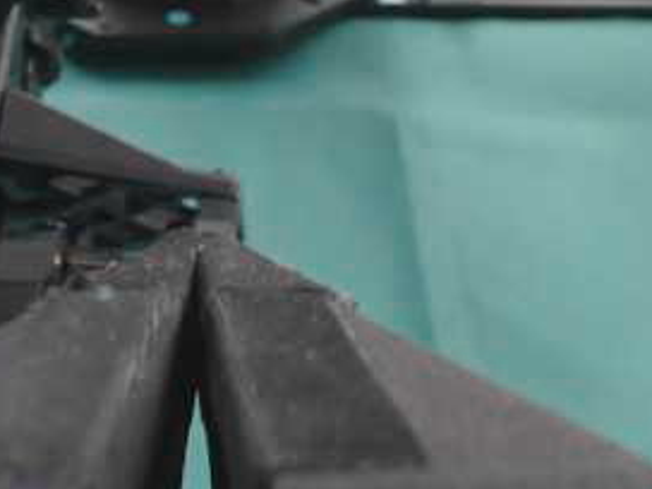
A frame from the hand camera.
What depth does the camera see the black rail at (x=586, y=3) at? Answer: 713 millimeters.
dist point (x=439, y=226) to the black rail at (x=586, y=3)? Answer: 186 millimeters.
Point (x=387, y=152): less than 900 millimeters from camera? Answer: Yep.
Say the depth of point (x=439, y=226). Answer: 579 millimeters.
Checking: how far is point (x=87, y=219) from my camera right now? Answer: 333 millimeters.
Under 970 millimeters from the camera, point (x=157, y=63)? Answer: Yep.
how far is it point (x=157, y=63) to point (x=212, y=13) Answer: 33 millimeters.
